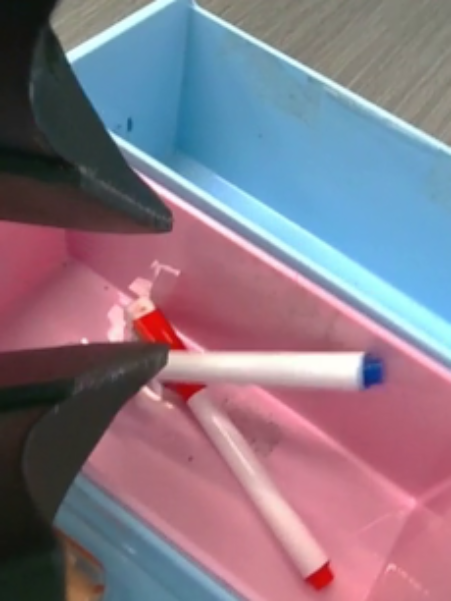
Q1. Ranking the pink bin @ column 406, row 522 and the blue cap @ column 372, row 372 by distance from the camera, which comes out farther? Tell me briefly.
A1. The pink bin, I'd say.

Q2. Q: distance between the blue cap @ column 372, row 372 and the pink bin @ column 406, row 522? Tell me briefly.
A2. The distance is about 6.4 centimetres.

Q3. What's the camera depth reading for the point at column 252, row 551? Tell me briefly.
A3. The depth is 18.7 centimetres.

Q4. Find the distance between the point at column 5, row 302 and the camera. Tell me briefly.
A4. Roughly 21.4 centimetres from the viewpoint.

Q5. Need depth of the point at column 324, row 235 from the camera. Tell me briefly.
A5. It's roughly 24.8 centimetres from the lens.

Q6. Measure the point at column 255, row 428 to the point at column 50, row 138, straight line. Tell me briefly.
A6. I get 15.1 centimetres.

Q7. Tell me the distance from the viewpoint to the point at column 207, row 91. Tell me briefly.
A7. That's 23.4 centimetres.

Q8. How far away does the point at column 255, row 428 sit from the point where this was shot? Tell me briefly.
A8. The camera is 20.7 centimetres from the point at column 255, row 428.

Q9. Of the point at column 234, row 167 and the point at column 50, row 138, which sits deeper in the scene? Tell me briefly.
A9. That would be the point at column 234, row 167.

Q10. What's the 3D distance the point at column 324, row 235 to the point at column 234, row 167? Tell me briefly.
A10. They're about 4.8 centimetres apart.

